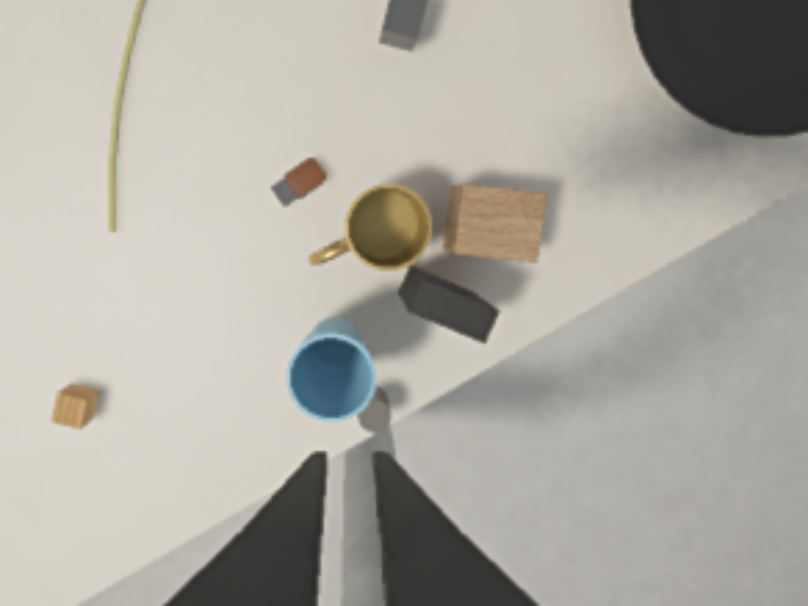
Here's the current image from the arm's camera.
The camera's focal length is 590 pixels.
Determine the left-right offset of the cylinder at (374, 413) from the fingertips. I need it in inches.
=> Right: 0.9 in
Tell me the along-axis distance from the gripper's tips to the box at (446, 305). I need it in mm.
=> 277 mm
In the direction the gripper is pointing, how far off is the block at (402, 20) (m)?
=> 0.336 m
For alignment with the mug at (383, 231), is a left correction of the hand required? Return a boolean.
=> False
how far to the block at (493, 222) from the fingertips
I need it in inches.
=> 13.3 in
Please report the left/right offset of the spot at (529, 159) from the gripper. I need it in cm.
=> Right: 16.1 cm
